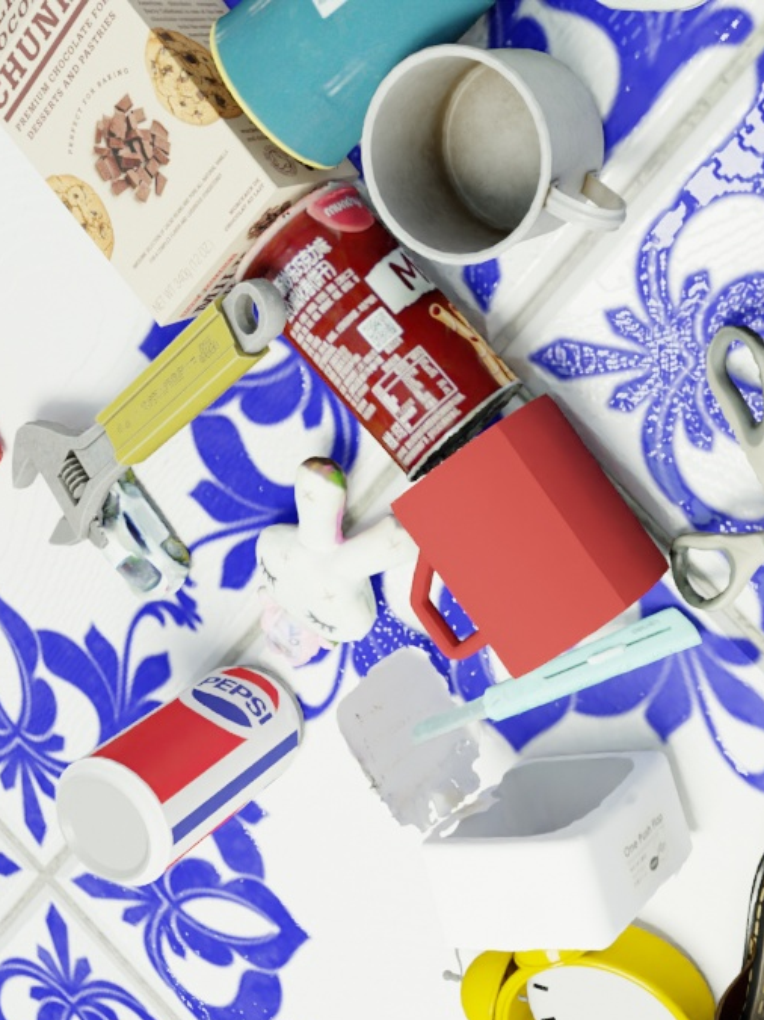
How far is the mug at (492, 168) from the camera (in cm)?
57.2
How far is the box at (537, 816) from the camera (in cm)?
66.6
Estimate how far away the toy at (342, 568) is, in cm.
70.9
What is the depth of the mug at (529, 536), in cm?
63.0
